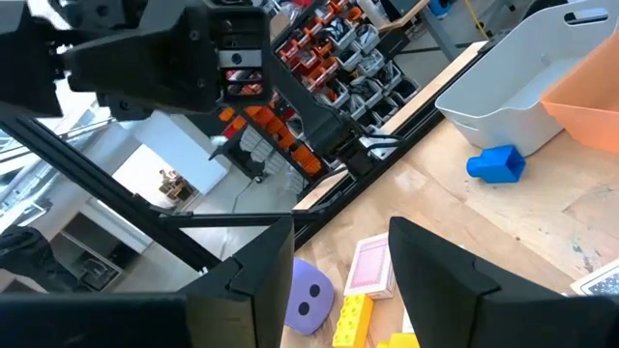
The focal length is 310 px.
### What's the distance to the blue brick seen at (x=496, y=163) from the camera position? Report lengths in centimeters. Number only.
36.2

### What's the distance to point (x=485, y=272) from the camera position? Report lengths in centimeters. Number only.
6.6

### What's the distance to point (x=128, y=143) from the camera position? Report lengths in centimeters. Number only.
448.8

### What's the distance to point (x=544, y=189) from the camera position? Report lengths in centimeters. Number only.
33.0

